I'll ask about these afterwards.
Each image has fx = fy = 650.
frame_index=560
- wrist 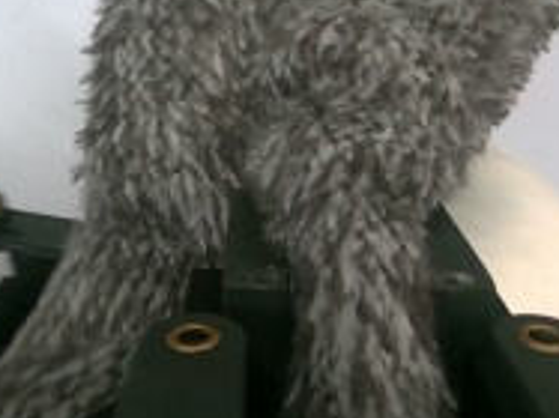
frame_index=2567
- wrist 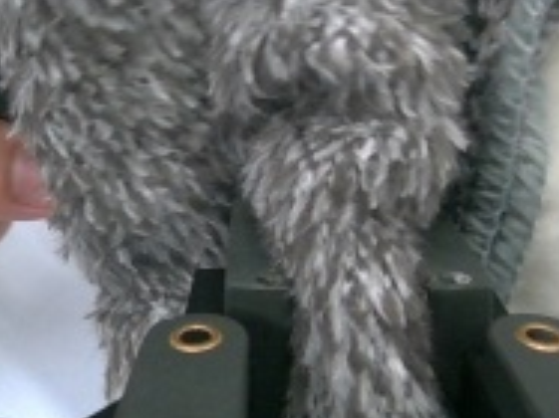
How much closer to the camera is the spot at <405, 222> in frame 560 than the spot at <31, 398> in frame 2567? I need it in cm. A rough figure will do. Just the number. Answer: 15
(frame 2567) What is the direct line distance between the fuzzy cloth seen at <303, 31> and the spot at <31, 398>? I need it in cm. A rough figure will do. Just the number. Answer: 20
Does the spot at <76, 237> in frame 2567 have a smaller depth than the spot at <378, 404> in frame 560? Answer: No
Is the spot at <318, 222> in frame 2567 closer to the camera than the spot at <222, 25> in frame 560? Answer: Yes
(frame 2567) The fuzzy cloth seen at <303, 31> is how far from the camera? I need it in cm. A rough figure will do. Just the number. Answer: 8
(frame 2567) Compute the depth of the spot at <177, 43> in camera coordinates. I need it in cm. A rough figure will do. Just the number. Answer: 9
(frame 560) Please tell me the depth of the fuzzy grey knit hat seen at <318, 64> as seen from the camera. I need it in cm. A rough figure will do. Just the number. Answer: 9
